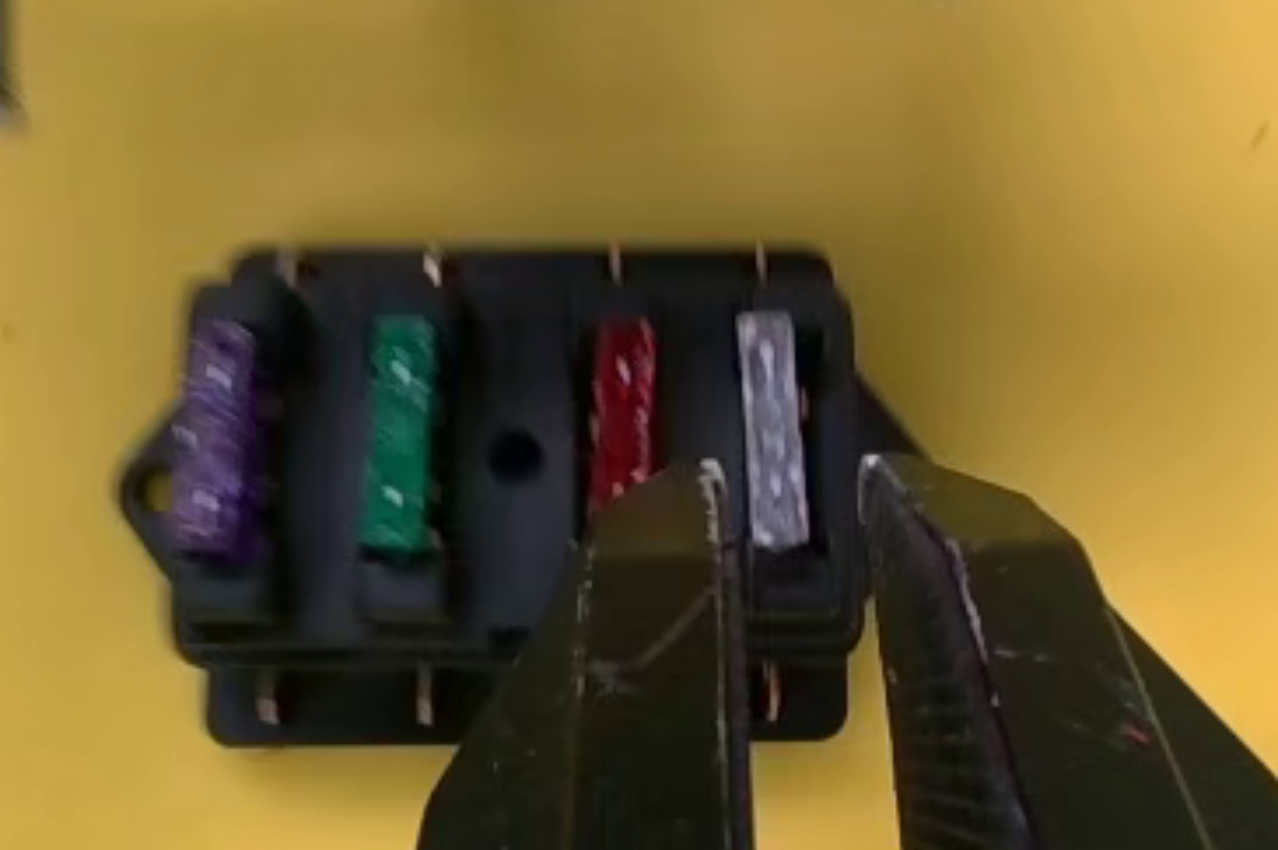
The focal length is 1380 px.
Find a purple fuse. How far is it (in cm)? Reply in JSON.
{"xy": [222, 418], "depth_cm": 12.9}
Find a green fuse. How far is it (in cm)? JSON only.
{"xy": [407, 362], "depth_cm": 13.3}
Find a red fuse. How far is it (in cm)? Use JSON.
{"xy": [624, 379], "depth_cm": 13.4}
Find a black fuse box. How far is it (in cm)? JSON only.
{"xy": [320, 645], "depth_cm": 13.0}
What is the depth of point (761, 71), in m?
0.154
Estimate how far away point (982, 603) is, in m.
0.072
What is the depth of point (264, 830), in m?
0.140
